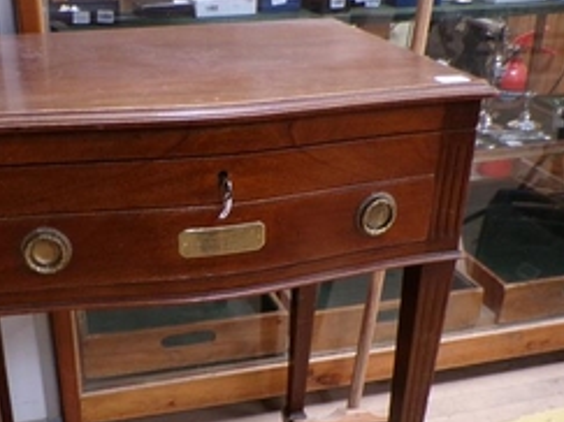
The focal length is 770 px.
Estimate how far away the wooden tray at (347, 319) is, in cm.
172.0
